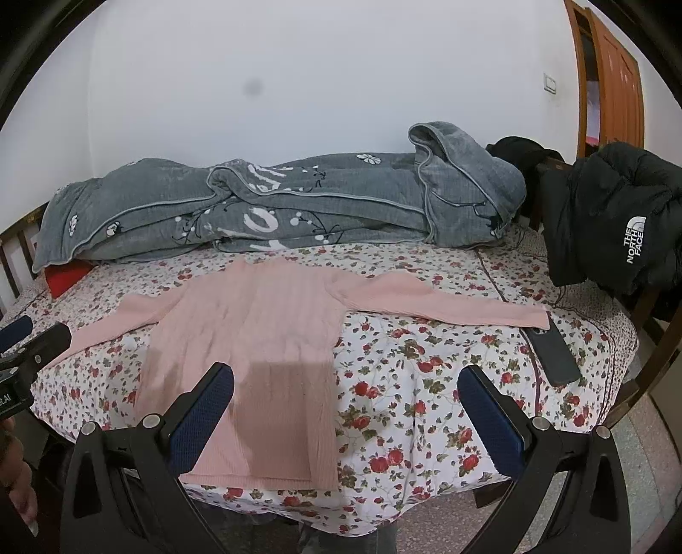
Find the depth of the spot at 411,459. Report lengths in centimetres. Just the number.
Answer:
25.5
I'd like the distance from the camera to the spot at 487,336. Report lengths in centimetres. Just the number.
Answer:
36.4
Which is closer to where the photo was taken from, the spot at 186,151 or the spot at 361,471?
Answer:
spot at 361,471
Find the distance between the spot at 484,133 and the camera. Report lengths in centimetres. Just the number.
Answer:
82.9
